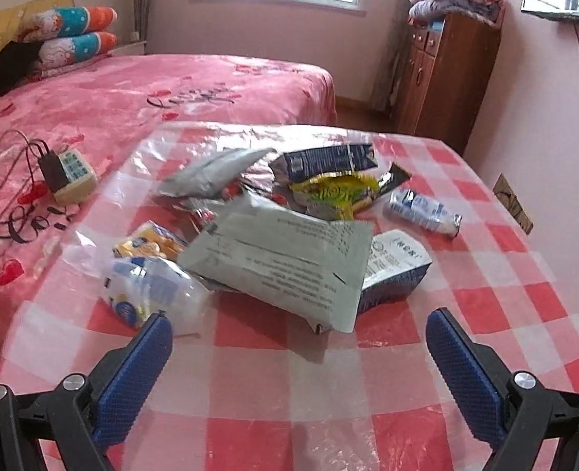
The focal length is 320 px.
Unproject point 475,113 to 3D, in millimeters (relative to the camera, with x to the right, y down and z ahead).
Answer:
(961, -627, 1337)

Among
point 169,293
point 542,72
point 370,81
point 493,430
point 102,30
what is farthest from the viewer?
point 370,81

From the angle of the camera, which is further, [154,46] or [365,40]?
[154,46]

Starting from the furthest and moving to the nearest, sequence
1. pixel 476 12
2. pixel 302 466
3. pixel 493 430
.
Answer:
pixel 476 12, pixel 302 466, pixel 493 430

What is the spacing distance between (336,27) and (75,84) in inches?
78.05

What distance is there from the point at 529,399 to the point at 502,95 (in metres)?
1.509

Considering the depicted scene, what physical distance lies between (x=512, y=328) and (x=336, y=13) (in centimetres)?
261.1

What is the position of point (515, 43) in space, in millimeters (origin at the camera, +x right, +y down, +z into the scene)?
(984, -835, 919)

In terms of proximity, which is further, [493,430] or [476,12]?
[476,12]

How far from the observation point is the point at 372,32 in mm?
2101

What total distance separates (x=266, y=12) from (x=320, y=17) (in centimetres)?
45.5

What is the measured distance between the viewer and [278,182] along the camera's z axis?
1.245 ft

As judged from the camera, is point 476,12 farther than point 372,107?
No

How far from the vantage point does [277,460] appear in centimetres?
16.2

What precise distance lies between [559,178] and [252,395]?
1.010 meters

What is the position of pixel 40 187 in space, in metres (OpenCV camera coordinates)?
(-0.532, -0.097, 0.512)

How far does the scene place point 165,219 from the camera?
0.327m

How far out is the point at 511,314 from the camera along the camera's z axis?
0.260m

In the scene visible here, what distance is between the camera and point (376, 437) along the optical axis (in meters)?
0.176

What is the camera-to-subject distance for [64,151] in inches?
24.61

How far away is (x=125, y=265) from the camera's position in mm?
227

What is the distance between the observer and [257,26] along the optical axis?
222.8 centimetres

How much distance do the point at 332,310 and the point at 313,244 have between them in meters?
0.049
